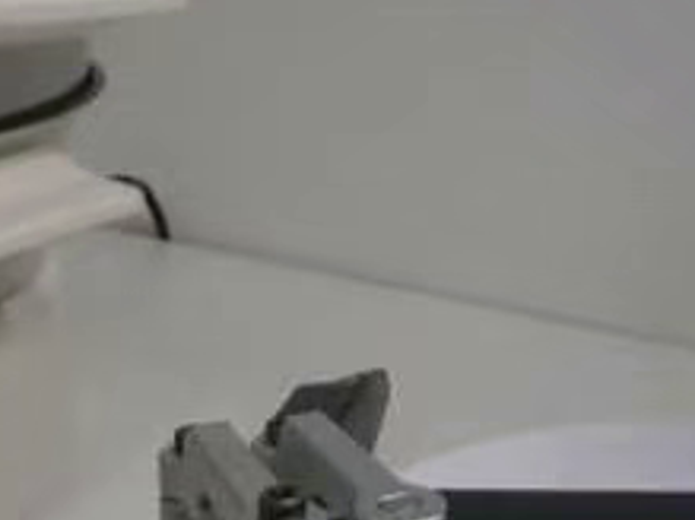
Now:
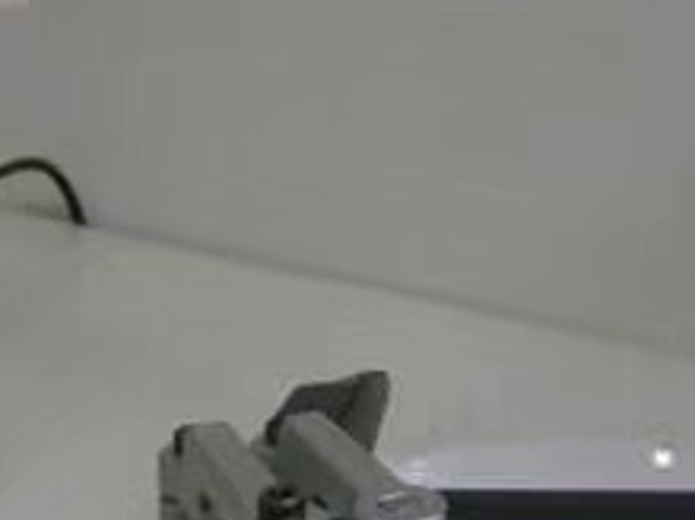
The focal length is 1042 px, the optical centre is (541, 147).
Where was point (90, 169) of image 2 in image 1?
[176, 185]
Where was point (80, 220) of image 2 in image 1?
[165, 235]
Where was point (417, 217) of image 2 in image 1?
[482, 230]
